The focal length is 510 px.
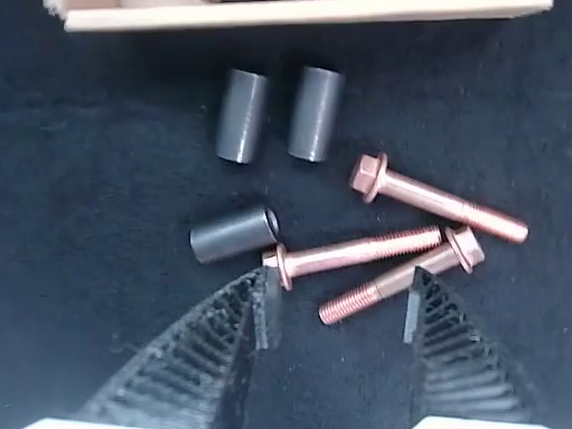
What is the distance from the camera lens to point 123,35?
212 mm

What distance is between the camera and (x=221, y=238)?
21.5 cm

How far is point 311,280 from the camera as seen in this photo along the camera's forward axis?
0.768 feet

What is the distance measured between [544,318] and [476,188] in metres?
0.067

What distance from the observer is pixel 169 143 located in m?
0.223

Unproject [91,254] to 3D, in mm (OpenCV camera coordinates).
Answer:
(-92, 19, 244)

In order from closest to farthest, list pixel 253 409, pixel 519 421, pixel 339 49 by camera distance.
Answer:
pixel 519 421 → pixel 339 49 → pixel 253 409

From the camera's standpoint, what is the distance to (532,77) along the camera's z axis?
0.193 m

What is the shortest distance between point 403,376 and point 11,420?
0.209m

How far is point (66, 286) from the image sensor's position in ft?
0.822

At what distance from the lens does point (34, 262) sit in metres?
0.249

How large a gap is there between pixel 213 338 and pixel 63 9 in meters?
0.117

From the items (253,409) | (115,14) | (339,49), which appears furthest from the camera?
(253,409)

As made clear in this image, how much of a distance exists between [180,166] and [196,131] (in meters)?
0.017

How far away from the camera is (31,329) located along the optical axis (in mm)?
260

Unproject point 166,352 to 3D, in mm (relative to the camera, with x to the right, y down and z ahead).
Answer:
(-24, 27, 102)

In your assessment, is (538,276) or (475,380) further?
(538,276)

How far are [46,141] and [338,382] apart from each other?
175 mm

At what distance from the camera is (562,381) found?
9.00 inches

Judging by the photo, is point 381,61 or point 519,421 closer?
point 519,421

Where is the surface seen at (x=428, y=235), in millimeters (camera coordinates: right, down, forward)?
(60, 9, 212)

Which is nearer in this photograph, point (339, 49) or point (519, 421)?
point (519, 421)

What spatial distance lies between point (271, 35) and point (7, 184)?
0.460ft
